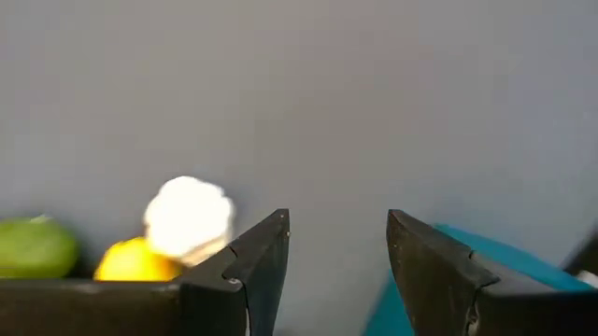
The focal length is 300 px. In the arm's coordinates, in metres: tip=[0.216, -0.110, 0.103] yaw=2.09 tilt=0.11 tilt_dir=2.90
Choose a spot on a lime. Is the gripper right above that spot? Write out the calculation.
Lime: pixel (35, 246)
Going straight down, the gripper lands at: (304, 154)
Offset right in the picture ≈ -0.179 m
Offset up in the picture ≈ -0.051 m
Picture right, in the arm's axes = (cos(yaw), sin(yaw)) = (cos(2.09), sin(2.09)) = (-0.496, 0.868)
Picture up, in the arm's axes = (-sin(yaw), cos(yaw)) = (-0.868, -0.496)
Move = offset right × picture right + offset up × picture up = -0.179 × (-0.496, 0.868) + (-0.051) × (-0.868, -0.496) = (0.133, -0.130) m
Goal = tip + move = (0.216, -0.110) + (0.133, -0.130) = (0.349, -0.240) m
Length of the move = √(0.133² + (-0.130)²) = 0.186 m
Lined up (within 0.02 m)? 0.186 ≥ 0.02, so no
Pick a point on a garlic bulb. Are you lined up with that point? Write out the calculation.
Garlic bulb: pixel (188, 217)
Going straight down, the gripper lands at: (304, 154)
Offset right in the picture ≈ -0.080 m
Offset up in the picture ≈ -0.036 m
Picture right, in the arm's axes = (cos(yaw), sin(yaw)) = (cos(2.09), sin(2.09)) = (-0.496, 0.868)
Picture up, in the arm's axes = (-sin(yaw), cos(yaw)) = (-0.868, -0.496)
Move = offset right × picture right + offset up × picture up = -0.080 × (-0.496, 0.868) + (-0.036) × (-0.868, -0.496) = (0.071, -0.052) m
Goal = tip + move = (0.216, -0.110) + (0.071, -0.052) = (0.287, -0.162) m
Length of the move = √(0.071² + (-0.052)²) = 0.088 m
Lined up (within 0.02 m)? 0.088 ≥ 0.02, so no
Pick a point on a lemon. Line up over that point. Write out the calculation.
Lemon: pixel (137, 264)
Going straight down, the gripper lands at: (304, 154)
Offset right in the picture ≈ -0.117 m
Offset up in the picture ≈ -0.068 m
Picture right, in the arm's axes = (cos(yaw), sin(yaw)) = (cos(2.09), sin(2.09)) = (-0.496, 0.868)
Picture up, in the arm's axes = (-sin(yaw), cos(yaw)) = (-0.868, -0.496)
Move = offset right × picture right + offset up × picture up = -0.117 × (-0.496, 0.868) + (-0.068) × (-0.868, -0.496) = (0.117, -0.068) m
Goal = tip + move = (0.216, -0.110) + (0.117, -0.068) = (0.333, -0.178) m
Length of the move = √(0.117² + (-0.068)²) = 0.135 m
Lined up before moving (within 0.02 m)? 0.135 ≥ 0.02, so no
